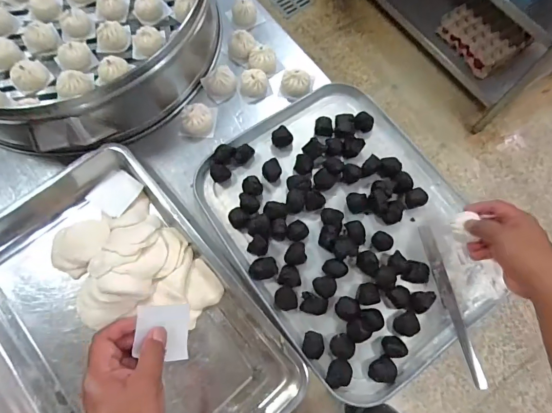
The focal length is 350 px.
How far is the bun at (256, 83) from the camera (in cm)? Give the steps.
Edges: (254, 68), (254, 98)
Real size ~ 5.5 cm
Size in the image = 98 - 68 = 30 px
Distance from the camera = focal length * real size / size in the image = 350 * 5.5 / 30 = 64.2 cm
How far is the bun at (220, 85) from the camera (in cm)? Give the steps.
Edges: (220, 65), (220, 101)
Real size ~ 6.8 cm
Size in the image = 101 - 65 = 36 px
Distance from the camera = focal length * real size / size in the image = 350 * 6.8 / 36 = 66.1 cm
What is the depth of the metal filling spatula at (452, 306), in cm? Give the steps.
Edges: (422, 224), (481, 389)
Real size ~ 26.3 cm
Size in the image = sqrt((481 - 422)**2 + (389 - 224)**2) = 175 px
Distance from the camera = focal length * real size / size in the image = 350 * 26.3 / 175 = 52.6 cm
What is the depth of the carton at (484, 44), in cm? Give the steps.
Edges: (456, 6), (506, 62)
Real size ~ 31.0 cm
Size in the image = sqrt((506 - 456)**2 + (62 - 6)**2) = 75 px
Distance from the camera = focal length * real size / size in the image = 350 * 31.0 / 75 = 144.7 cm
